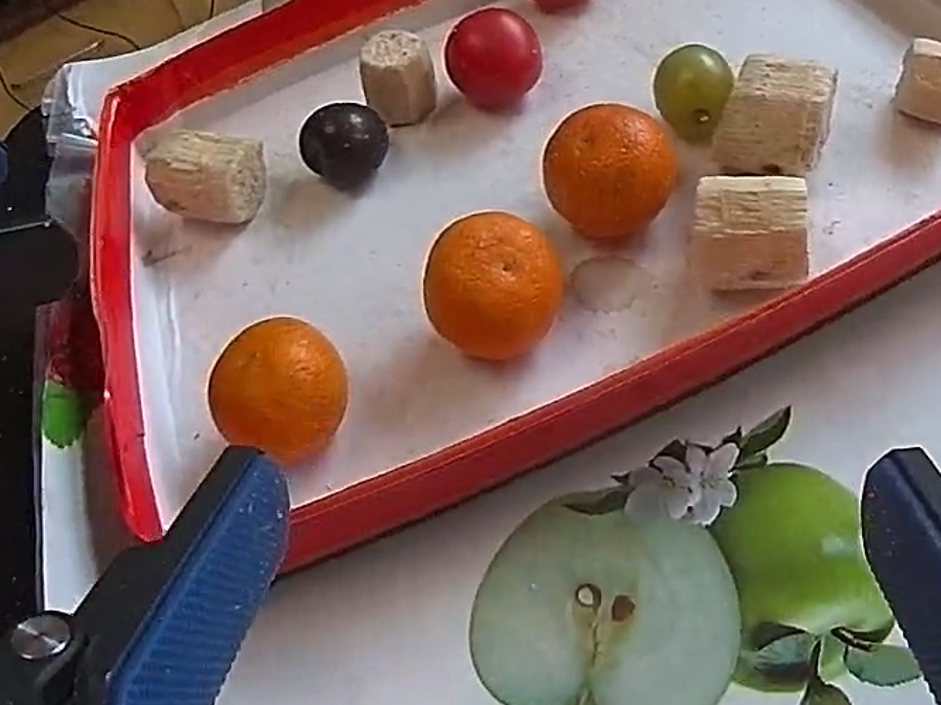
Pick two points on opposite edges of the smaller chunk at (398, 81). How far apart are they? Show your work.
True span: about 3.2 cm
Opposite edges: (394, 29), (403, 125)
Span in the image = sqrt((403 - 394)^2 + (125 - 29)^2) = 96 px
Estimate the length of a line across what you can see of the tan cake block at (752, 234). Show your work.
True span: about 2.8 cm
Opposite edges: (691, 234), (807, 234)
Span in the image = 807 - 691 = 116 px
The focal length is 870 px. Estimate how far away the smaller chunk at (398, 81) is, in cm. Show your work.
Depth = focal length * true span / span in the image = 870 * 3.2 / 96 = 29.0 cm
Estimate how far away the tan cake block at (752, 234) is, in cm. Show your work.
Depth = focal length * true span / span in the image = 870 * 2.8 / 116 = 21.0 cm
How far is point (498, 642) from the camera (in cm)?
16.9
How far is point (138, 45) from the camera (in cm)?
161.6
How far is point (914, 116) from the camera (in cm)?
25.7
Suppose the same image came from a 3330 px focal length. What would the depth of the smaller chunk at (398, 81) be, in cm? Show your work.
Depth = focal length * true span / span in the image = 3330 * 3.2 / 96 = 111.0 cm
